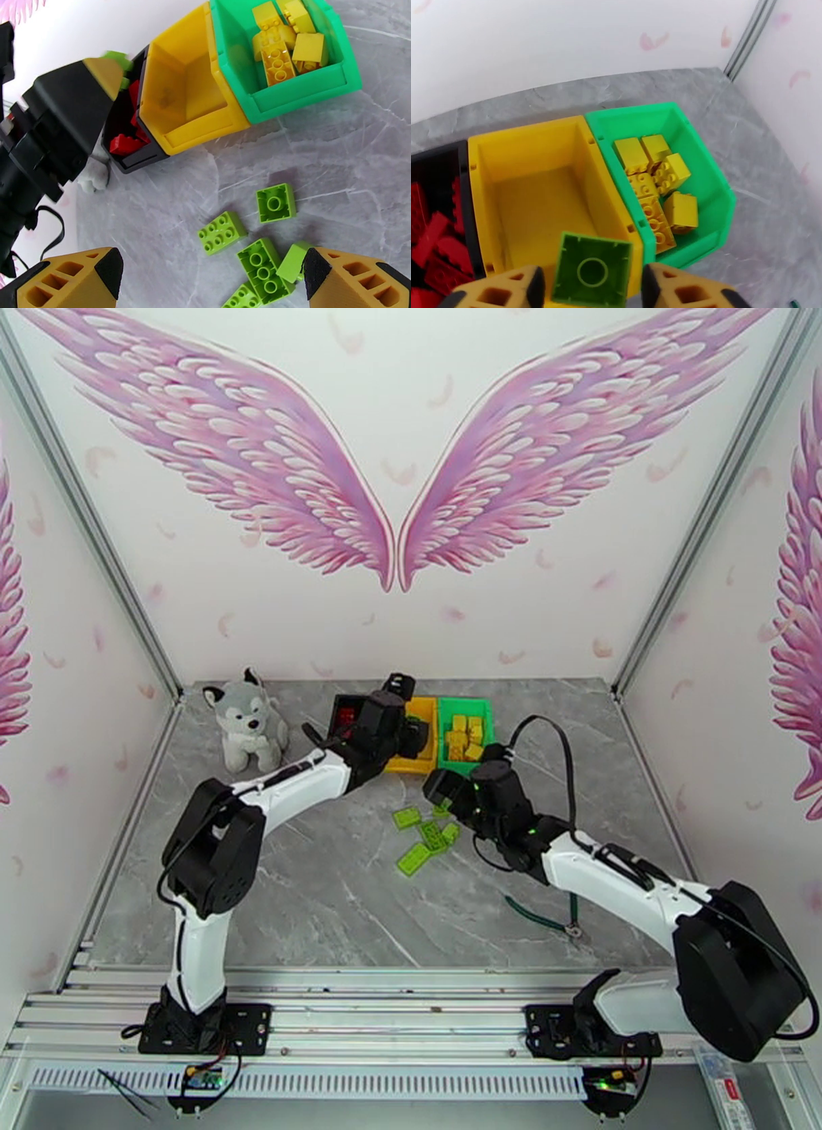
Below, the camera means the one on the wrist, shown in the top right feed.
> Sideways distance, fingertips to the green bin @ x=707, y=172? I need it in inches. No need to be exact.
right by 5 inches
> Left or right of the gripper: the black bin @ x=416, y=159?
left
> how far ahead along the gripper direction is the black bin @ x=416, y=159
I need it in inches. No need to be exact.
approximately 4 inches
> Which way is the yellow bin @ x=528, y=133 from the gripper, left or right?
left
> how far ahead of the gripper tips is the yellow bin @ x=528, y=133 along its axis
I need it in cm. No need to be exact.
approximately 15 centimeters
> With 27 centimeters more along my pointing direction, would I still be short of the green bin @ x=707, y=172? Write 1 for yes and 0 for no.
0
